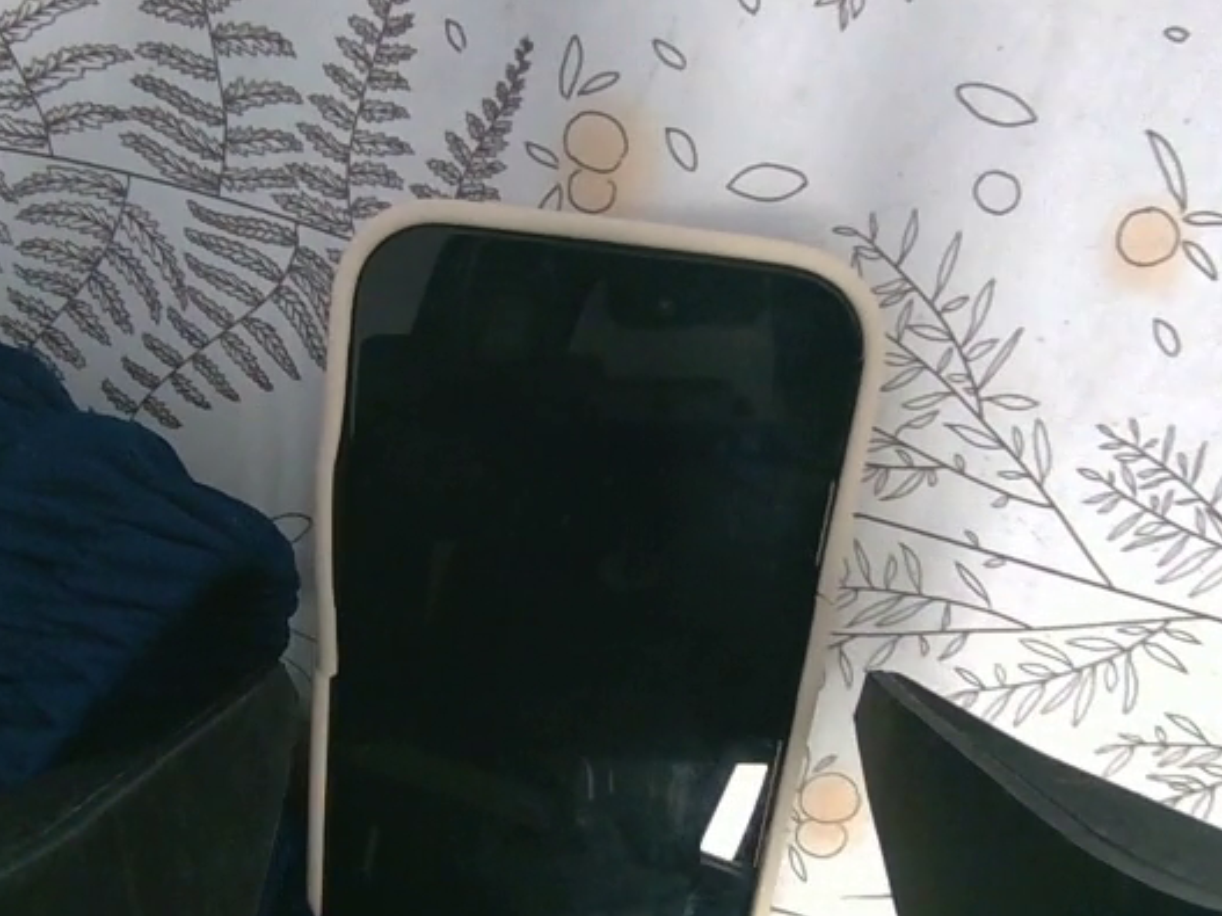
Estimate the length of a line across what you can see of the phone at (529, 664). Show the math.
True span: about 7.0 cm
Opposite edges: (336, 640), (796, 698)
Span in pixels = sqrt((796 - 336)^2 + (698 - 640)^2) = 464 px
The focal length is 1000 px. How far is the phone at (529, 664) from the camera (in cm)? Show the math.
Depth = focal length * true span / span in pixels = 1000 * 7.0 / 464 = 15.1 cm
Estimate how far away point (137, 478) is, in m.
0.137
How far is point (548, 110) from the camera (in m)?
0.137
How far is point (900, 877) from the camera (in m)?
0.129
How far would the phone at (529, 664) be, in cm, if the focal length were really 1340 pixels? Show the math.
Depth = focal length * true span / span in pixels = 1340 * 7.0 / 464 = 20.2 cm
